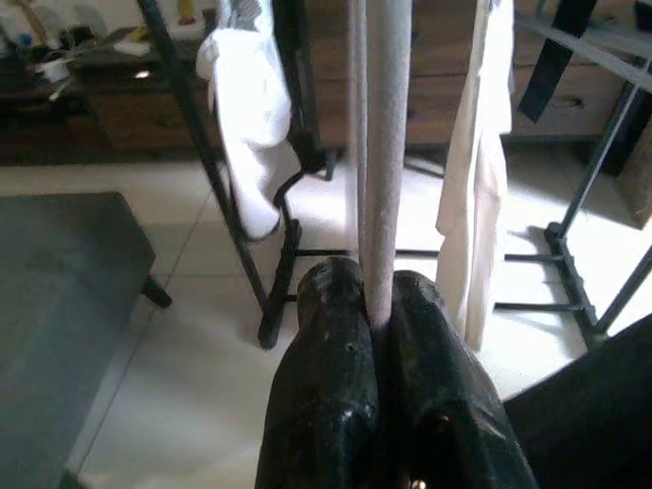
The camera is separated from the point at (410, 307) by 7.3 centimetres.
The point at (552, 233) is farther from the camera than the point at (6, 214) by 21.1 centimetres.
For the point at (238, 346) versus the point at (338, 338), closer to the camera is the point at (338, 338).
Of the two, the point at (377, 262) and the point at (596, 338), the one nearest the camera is the point at (377, 262).
